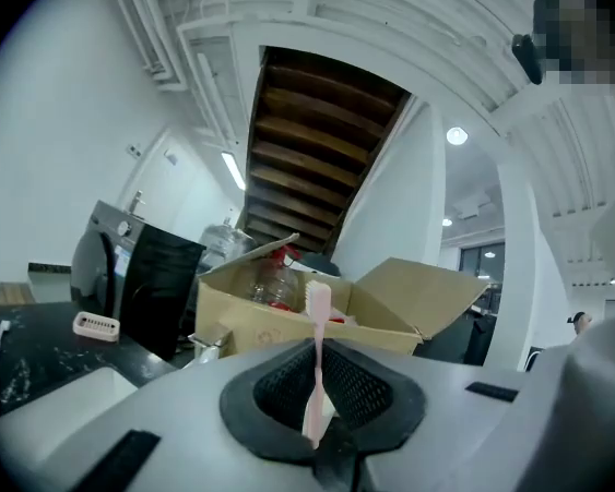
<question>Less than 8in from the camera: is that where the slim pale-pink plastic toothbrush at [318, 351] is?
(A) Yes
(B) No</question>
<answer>A</answer>
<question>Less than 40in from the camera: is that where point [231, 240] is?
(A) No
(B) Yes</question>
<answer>A</answer>
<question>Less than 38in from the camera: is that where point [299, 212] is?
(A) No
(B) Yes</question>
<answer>A</answer>
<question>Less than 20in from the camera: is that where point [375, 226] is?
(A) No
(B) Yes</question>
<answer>A</answer>
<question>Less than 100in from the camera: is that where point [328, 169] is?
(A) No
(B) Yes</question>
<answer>B</answer>
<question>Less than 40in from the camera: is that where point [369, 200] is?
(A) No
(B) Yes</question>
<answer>A</answer>
